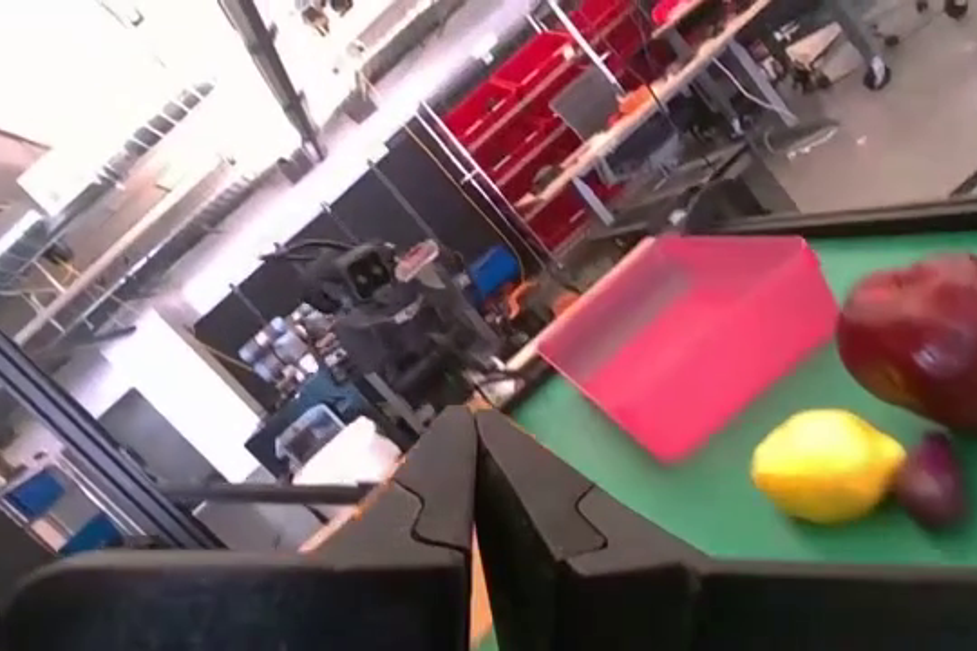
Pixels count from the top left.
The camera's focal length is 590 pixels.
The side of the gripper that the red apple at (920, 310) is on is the right.
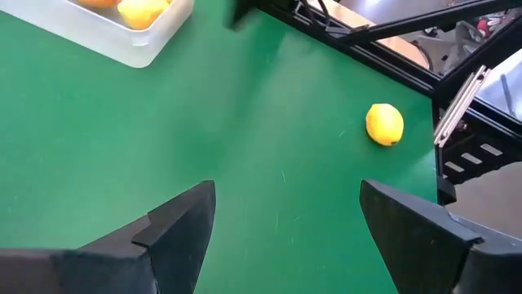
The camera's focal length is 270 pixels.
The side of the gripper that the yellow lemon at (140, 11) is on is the left.
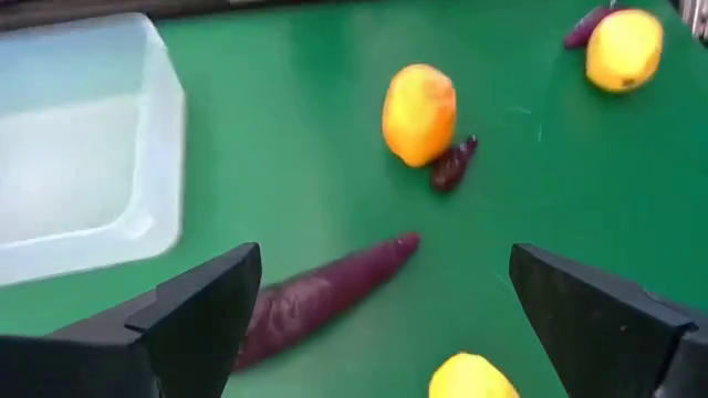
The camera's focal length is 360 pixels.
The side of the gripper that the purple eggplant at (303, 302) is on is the left.
